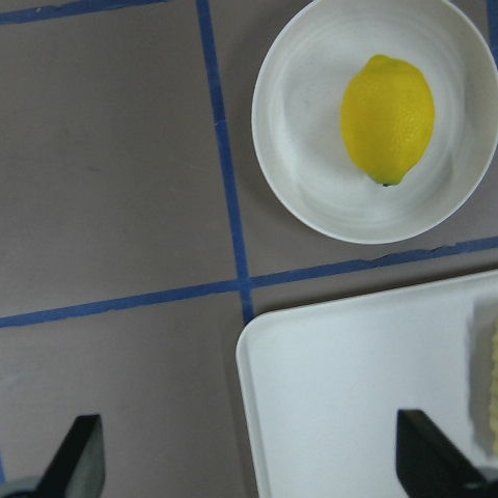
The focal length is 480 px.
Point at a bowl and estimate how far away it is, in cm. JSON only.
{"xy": [329, 40], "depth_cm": 38.2}
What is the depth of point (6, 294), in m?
0.40
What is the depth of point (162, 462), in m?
0.43
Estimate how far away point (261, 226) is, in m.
0.41
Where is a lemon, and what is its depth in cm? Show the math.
Pixel: (387, 125)
Opposite edges: (349, 83), (424, 150)
Size in pixels = sqrt((424 - 349)^2 + (150 - 83)^2) = 101 px
Physical size ≈ 7.3 cm
Distance = focal length * physical size / size in pixels = 480 * 7.3 / 101 = 34.7 cm
